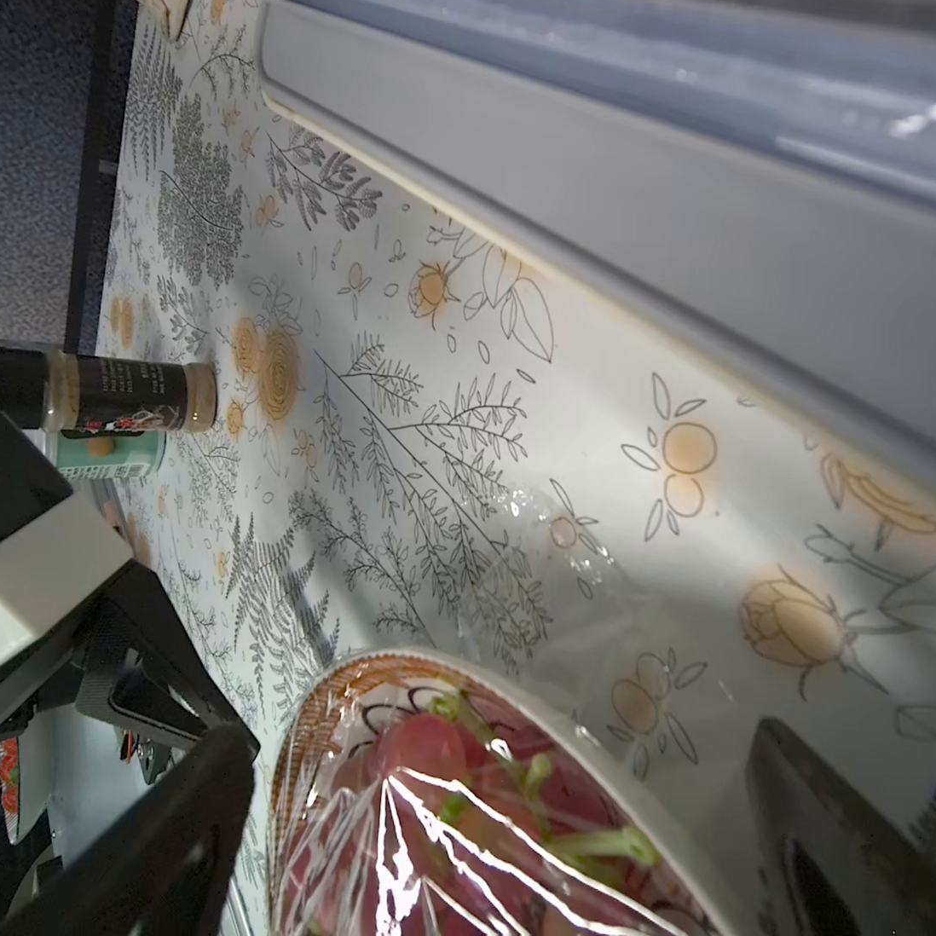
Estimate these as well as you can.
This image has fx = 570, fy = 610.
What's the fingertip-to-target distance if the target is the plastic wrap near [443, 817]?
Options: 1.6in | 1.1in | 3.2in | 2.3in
1.6in
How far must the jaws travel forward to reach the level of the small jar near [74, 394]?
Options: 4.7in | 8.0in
8.0in
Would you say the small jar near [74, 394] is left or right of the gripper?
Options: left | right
left
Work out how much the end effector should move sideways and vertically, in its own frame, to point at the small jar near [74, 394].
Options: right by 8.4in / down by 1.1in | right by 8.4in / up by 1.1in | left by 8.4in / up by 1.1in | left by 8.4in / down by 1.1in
left by 8.4in / down by 1.1in
